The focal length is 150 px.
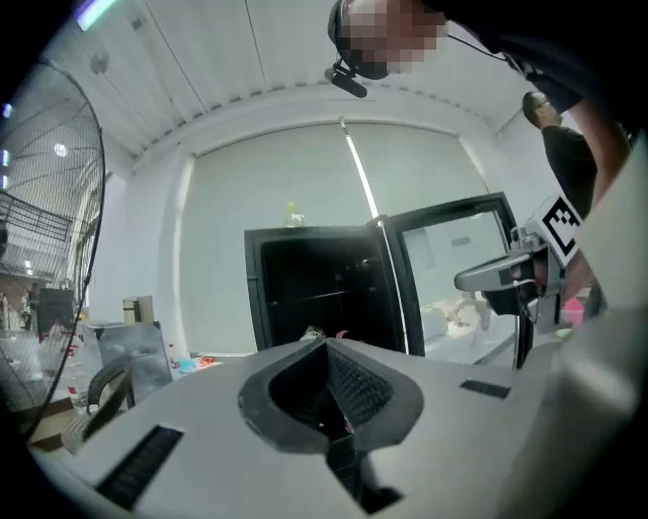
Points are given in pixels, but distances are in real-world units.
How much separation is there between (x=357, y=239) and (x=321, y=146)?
1.297 meters

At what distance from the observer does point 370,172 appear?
1.217m

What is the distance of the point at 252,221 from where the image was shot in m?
1.152

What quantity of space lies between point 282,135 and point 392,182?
1189mm

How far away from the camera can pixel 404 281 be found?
14.87 inches

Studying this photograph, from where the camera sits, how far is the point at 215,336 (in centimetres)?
102.6

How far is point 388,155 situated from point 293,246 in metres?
1.480

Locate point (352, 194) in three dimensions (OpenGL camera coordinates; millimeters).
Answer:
(236, 550, -1185)

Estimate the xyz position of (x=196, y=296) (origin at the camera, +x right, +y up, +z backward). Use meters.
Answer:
(-1.090, -0.307, -1.067)

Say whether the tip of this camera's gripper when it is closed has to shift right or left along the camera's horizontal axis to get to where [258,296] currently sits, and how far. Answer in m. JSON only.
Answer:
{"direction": "left", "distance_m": 0.154}

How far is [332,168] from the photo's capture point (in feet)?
3.990

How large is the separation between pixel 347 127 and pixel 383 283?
171.5 centimetres

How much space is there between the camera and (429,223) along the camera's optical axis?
1.309ft

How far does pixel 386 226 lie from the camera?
15.96 inches

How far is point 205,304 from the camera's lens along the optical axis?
41.77 inches

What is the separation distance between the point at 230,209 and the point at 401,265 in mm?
1367

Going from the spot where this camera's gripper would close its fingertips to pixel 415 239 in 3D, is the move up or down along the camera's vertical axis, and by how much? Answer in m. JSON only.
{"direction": "up", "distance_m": 0.115}

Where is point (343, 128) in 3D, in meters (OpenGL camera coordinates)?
(0.205, 1.393, -1.298)

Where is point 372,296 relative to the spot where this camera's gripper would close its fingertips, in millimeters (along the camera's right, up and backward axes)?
(147, -63, -365)

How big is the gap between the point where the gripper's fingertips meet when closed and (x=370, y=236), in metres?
0.387

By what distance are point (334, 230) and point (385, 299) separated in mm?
249

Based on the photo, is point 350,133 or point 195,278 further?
point 350,133

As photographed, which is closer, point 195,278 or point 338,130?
point 195,278

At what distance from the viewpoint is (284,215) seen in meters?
1.158
